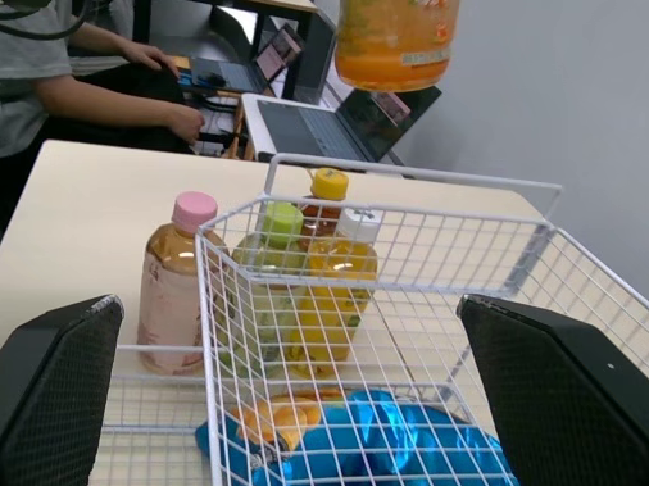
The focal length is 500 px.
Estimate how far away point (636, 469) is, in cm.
5.9
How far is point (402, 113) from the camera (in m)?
1.061
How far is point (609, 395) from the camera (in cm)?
6.3
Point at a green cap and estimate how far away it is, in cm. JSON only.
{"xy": [284, 217], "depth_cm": 34.0}
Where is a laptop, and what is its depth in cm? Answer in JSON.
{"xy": [370, 121], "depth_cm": 114.4}
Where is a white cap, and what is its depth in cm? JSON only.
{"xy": [361, 226], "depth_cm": 35.3}
